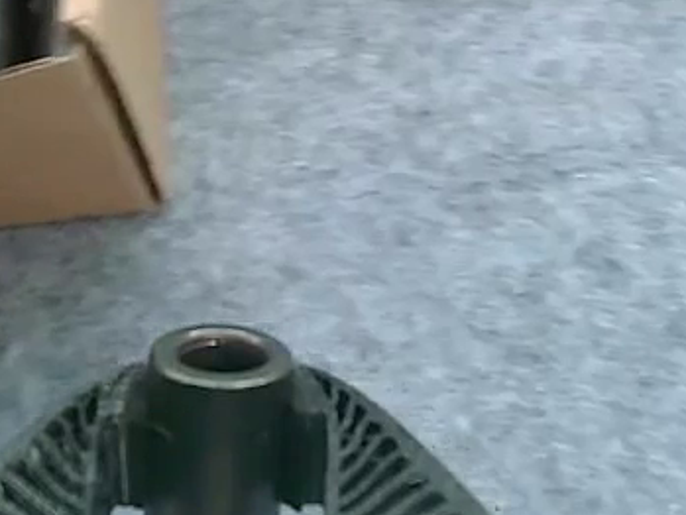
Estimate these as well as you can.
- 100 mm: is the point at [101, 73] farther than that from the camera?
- yes
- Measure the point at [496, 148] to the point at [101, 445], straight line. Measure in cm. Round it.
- 14 cm
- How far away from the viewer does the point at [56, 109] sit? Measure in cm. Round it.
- 16 cm
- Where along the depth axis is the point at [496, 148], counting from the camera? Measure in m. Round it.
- 0.22 m
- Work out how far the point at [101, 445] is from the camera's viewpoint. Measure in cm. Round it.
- 11 cm
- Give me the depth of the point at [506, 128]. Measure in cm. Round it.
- 22 cm
